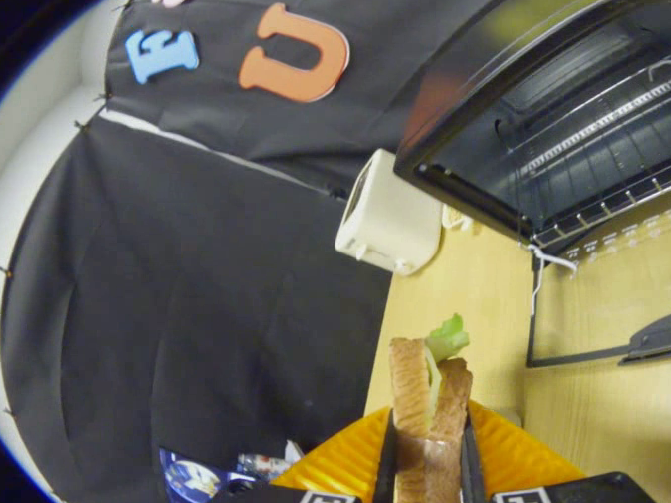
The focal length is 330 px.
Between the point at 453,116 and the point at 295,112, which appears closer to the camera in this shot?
the point at 453,116

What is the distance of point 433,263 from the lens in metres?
0.540

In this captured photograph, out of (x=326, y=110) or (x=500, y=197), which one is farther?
(x=326, y=110)

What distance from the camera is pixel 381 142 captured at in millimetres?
793

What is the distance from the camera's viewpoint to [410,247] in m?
0.496

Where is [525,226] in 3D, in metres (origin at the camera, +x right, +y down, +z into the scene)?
(0.165, -0.030, 0.254)

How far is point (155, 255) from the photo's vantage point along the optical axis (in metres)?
0.941

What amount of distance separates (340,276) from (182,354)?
0.577 m

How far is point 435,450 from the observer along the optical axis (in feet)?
0.314

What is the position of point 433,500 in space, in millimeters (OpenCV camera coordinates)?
(29, 108, 85)

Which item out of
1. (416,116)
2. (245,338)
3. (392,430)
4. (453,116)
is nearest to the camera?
(392,430)

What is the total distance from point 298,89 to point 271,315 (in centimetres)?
72.0

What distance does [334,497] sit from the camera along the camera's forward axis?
0.061 metres

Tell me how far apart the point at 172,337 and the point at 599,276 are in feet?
3.410

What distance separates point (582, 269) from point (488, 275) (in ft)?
0.476

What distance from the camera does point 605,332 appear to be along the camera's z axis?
0.600 ft

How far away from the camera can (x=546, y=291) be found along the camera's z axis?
0.887ft

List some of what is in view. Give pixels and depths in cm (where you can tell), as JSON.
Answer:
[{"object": "black toaster oven", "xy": [580, 105]}, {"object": "white box-shaped appliance", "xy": [385, 215], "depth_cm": 48.1}, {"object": "orange plate", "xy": [520, 459], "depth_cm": 7.0}]
